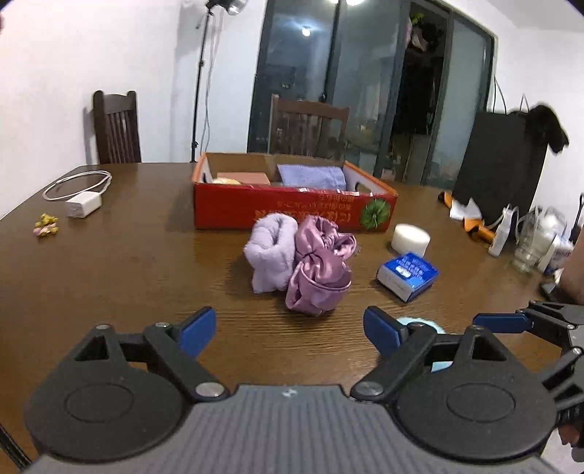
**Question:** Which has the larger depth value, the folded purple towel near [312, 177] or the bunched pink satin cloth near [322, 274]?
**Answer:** The folded purple towel.

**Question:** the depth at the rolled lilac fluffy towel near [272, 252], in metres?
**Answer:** Approx. 0.258 metres.

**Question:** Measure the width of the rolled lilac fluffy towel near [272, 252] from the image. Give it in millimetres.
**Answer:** Approx. 51 millimetres.

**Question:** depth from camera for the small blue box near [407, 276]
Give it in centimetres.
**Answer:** Approx. 29.4 centimetres.

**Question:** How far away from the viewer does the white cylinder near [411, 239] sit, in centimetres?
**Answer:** Approx. 37.9 centimetres.

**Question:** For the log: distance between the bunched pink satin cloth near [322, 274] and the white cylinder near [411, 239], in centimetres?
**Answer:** Approx. 20.2 centimetres.

